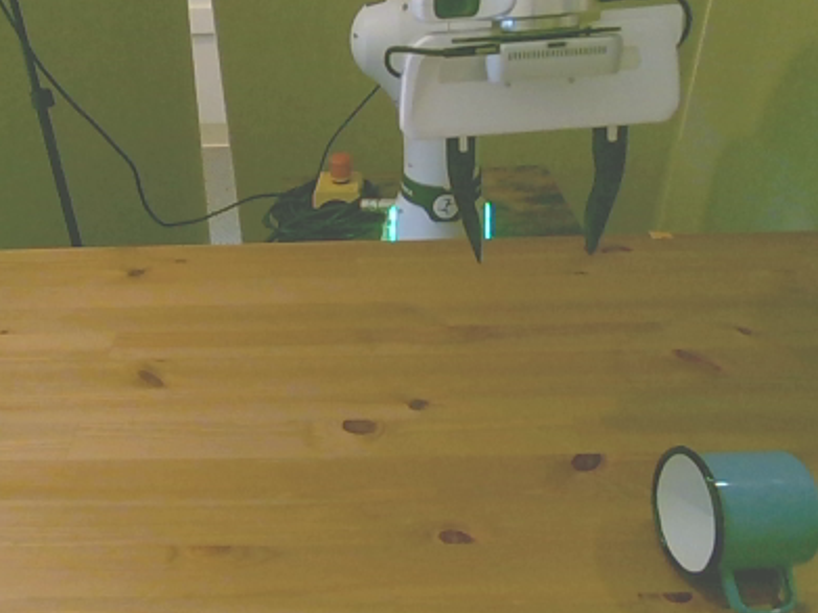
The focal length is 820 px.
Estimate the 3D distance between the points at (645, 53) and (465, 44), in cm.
12.5
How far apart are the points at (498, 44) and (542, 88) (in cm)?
4.4
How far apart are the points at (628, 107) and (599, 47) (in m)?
0.048
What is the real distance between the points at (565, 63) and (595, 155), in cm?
7.1
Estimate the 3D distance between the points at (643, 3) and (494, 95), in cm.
11.8
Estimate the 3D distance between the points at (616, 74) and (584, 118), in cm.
3.5
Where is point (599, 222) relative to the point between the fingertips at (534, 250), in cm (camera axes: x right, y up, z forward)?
4.3, 1.9, -2.2
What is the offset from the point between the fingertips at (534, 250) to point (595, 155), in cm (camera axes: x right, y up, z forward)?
3.4, 6.6, -3.9
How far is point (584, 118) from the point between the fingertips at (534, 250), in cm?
10.8
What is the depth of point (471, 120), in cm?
59.1
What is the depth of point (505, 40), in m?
0.568
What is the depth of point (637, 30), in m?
0.563
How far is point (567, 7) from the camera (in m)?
0.540
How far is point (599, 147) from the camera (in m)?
0.599
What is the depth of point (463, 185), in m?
0.615
